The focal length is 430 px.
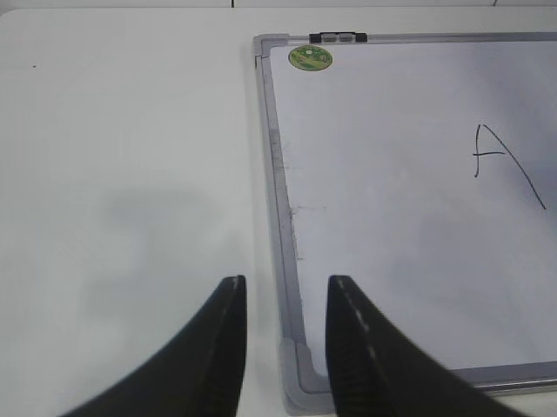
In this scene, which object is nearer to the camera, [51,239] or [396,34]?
[51,239]

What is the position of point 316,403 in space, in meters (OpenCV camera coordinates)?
(0.025, 0.137, 0.281)

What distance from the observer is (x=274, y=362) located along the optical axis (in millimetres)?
307

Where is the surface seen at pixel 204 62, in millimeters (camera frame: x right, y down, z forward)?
(-91, -164, 534)

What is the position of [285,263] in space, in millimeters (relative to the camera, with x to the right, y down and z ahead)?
(6, 57, 352)

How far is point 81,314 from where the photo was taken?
325mm

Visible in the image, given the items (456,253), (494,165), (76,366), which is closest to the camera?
(76,366)

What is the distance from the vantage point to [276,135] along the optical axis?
448 mm

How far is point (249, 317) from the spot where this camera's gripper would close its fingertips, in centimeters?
21.8

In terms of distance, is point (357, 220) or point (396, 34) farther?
point (396, 34)

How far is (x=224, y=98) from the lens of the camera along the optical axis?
0.491 meters

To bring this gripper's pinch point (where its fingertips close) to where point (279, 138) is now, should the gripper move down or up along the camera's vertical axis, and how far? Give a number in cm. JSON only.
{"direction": "up", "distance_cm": 9.3}

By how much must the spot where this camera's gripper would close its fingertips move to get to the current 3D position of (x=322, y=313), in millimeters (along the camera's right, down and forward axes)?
(31, 55, 206)

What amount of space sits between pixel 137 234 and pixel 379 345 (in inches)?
12.66

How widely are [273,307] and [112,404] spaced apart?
0.912 feet

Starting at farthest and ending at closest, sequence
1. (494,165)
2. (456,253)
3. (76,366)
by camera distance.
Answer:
(494,165) > (456,253) > (76,366)

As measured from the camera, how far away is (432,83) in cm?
50.7

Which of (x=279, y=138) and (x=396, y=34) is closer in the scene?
(x=279, y=138)

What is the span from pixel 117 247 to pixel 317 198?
0.179 metres

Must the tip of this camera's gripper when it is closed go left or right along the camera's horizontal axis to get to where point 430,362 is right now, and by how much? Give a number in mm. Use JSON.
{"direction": "right", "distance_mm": 24}

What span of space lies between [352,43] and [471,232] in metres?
0.299

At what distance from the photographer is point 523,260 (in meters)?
0.361

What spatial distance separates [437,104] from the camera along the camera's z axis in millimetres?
483

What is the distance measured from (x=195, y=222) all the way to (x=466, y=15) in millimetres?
513

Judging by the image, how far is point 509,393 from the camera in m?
0.296

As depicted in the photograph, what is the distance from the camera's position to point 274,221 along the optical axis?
1.243 feet

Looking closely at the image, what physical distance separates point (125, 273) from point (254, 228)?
11.2cm
